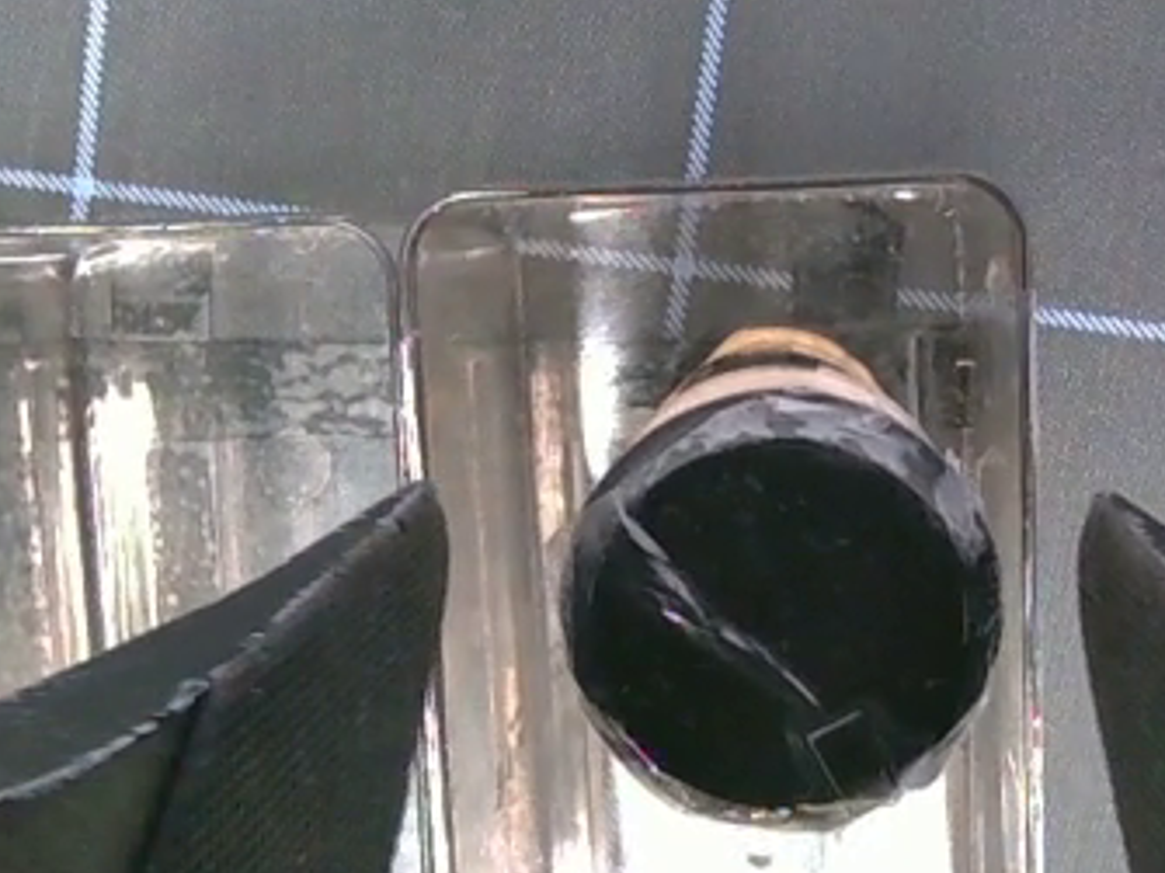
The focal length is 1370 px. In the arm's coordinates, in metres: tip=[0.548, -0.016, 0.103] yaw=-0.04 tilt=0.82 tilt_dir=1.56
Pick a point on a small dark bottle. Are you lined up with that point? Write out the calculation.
Small dark bottle: at (784, 586)
Where the gripper would land if lowered straight down: (758, 521)
Offset right in the image ≈ 0.004 m
Offset up in the image ≈ -0.001 m
Image right, in the arm's axes = (cos(yaw), sin(yaw)) = (cos(-0.04), sin(-0.04)) = (0.999, -0.040)
Image up, in the arm's axes = (-sin(yaw), cos(yaw)) = (0.040, 0.999)
Move = offset right × image right + offset up × image up = 0.004 × (0.999, -0.040) + (-0.001) × (0.040, 0.999) = (0.004, -0.001) m
New position = tip + move = (0.548, -0.016) + (0.004, -0.001) = (0.552, -0.017) m
Length of the move = √(0.004² + (-0.001)²) = 0.004 m
Lined up (within 0.02 m)? 0.004 < 0.02, so yes
